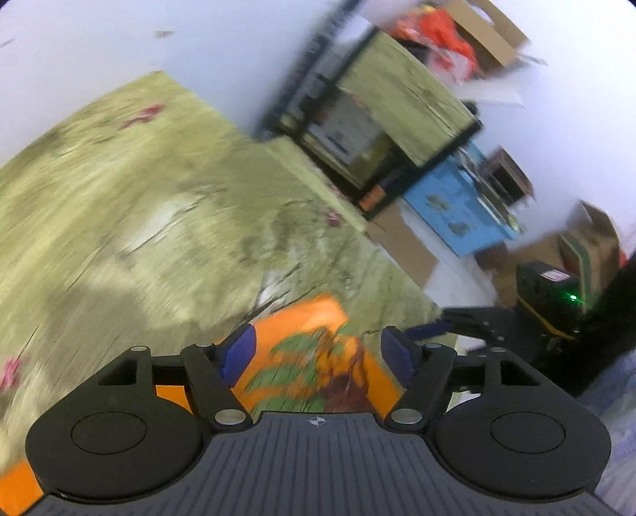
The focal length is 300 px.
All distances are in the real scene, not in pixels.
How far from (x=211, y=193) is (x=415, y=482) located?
1.008 feet

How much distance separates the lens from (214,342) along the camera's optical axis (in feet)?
0.789

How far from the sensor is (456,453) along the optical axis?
43mm

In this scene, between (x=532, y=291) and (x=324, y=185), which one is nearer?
(x=532, y=291)

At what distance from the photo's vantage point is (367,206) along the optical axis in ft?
3.057

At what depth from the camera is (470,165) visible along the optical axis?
137.4 centimetres

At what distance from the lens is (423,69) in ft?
1.744

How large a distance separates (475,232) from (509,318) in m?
1.409

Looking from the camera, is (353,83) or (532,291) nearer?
(532,291)

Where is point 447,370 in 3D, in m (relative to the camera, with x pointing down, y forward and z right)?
(0.035, 0.083, 0.041)

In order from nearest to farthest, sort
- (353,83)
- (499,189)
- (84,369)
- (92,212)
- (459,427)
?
(459,427)
(84,369)
(92,212)
(353,83)
(499,189)

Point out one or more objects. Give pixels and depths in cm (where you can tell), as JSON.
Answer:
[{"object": "blue carton", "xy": [457, 206], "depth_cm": 143.3}, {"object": "green wood-grain table", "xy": [139, 222], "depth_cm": 24.5}, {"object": "black shelf", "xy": [377, 130]}, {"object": "orange box", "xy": [306, 349]}]

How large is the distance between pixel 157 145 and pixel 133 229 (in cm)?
11.0

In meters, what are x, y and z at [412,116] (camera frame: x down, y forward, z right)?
(-0.337, 0.612, 0.219)

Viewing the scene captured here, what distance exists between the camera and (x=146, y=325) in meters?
0.217

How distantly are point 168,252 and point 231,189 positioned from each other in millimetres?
100

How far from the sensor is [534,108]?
1240mm

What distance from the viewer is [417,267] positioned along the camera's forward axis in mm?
1435
